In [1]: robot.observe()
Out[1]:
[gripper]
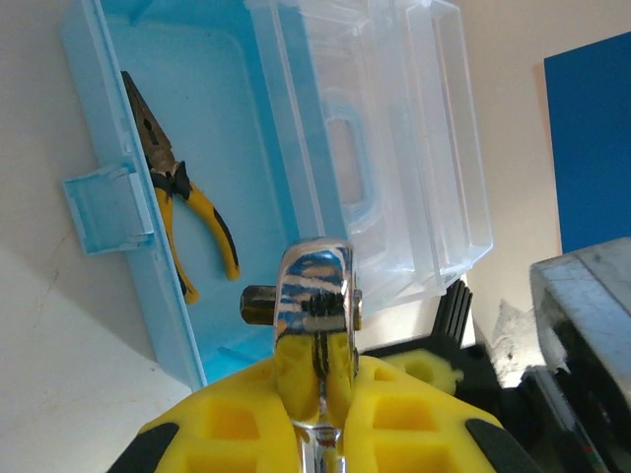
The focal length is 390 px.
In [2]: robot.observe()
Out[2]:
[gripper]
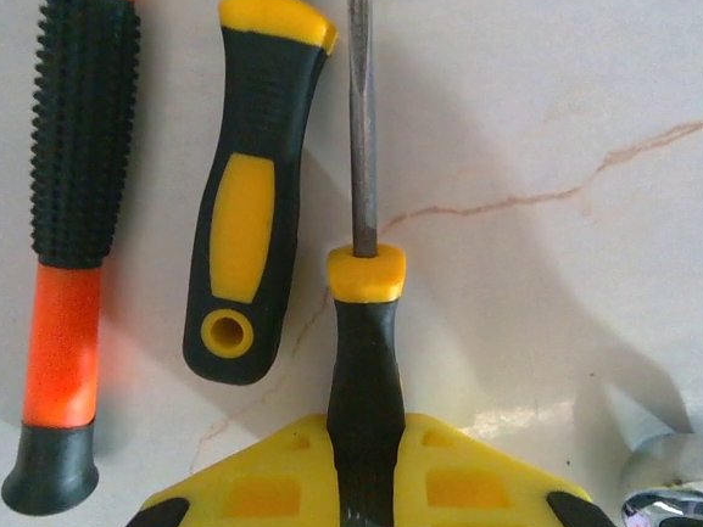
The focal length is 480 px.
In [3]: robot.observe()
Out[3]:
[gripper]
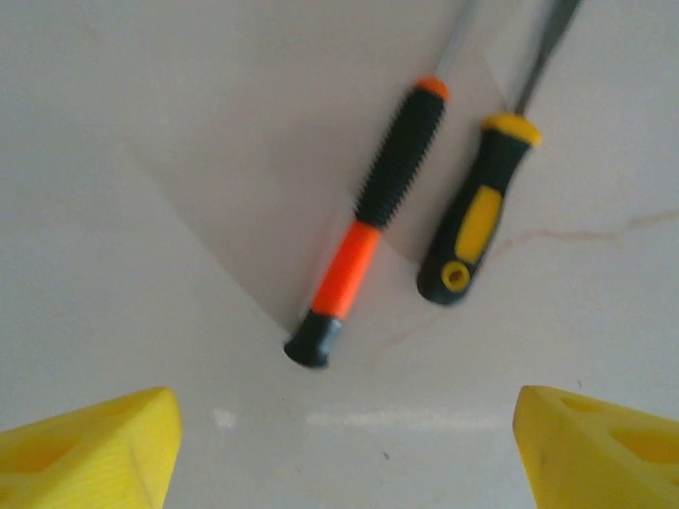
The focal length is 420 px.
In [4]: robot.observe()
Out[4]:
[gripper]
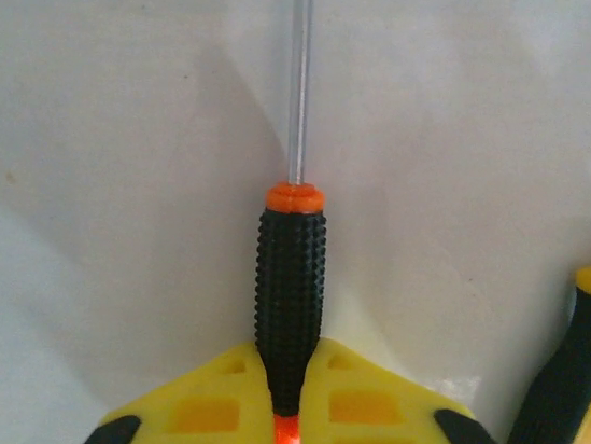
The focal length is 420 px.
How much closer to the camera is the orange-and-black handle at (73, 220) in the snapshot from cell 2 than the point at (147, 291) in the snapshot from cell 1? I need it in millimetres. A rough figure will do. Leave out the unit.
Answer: 161
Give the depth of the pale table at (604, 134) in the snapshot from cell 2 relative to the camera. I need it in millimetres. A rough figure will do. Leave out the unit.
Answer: 79
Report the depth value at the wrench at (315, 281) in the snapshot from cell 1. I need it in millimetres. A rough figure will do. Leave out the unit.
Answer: 75
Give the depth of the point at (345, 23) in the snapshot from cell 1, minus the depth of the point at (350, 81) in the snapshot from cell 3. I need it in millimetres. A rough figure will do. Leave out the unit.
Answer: 310
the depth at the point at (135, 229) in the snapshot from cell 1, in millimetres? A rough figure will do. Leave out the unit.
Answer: 204
